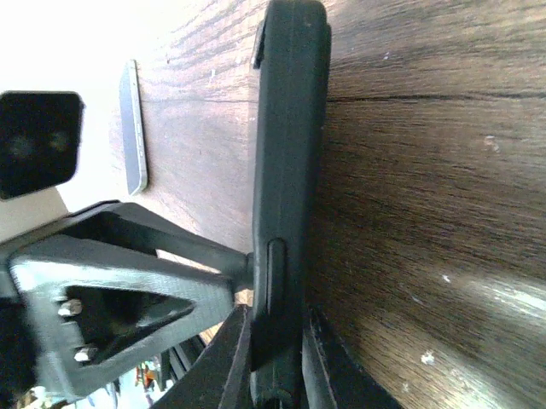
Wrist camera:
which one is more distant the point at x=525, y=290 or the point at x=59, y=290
The point at x=59, y=290.
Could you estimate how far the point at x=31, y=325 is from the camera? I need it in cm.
Roughly 12.8 cm.
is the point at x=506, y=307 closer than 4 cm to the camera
No.
